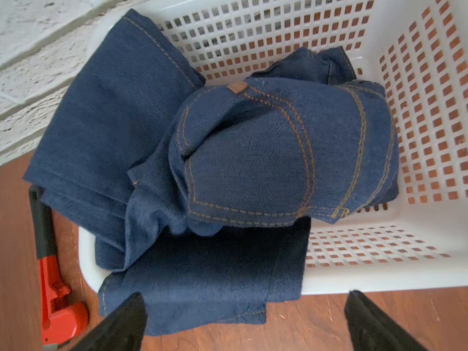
With x increasing rightward, is the step dx from the image centre to the white basket at 444,270 positive? -> yes
If the red pipe wrench at 51,286 gets towed away from the middle of the image, which side goes last, right or left? -> right
Which side should I shove the white basket at 444,270 from, left or right, so it slides out of the frame across the more distant side edge? -> right
